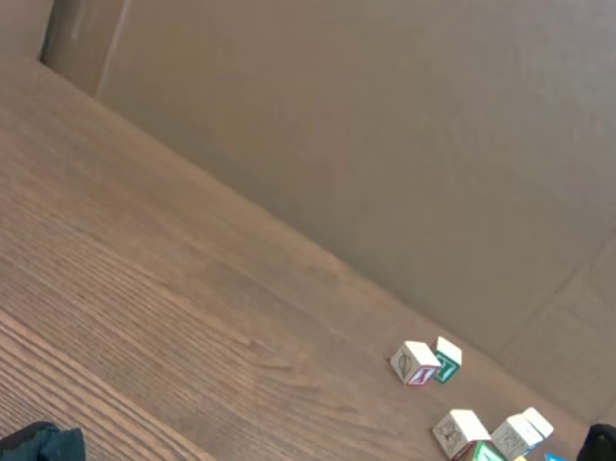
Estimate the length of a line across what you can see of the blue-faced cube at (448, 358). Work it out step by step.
Actual size ≈ 4.1 cm
Edges: (448, 340), (448, 380)
Size in the image = 380 − 340 = 40 px
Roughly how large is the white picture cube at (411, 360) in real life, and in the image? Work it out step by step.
Actual size ≈ 3.9 cm
Edges: (400, 349), (429, 378)
Size in the image = √((429 − 400)² + (378 − 349)²) = 41 px
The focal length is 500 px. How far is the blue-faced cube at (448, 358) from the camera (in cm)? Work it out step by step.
Depth = focal length × actual size / size in the image = 500 × 4.1 / 40 = 51.2 cm
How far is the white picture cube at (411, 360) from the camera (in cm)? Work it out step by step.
Depth = focal length × actual size / size in the image = 500 × 3.9 / 41 = 47.6 cm
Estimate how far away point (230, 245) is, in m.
0.518
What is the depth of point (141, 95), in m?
0.676
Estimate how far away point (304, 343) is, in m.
0.443
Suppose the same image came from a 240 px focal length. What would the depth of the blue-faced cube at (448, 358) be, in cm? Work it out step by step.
Depth = focal length × actual size / size in the image = 240 × 4.1 / 40 = 24.6 cm
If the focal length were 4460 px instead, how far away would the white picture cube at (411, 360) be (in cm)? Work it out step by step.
Depth = focal length × actual size / size in the image = 4460 × 3.9 / 41 = 424.2 cm
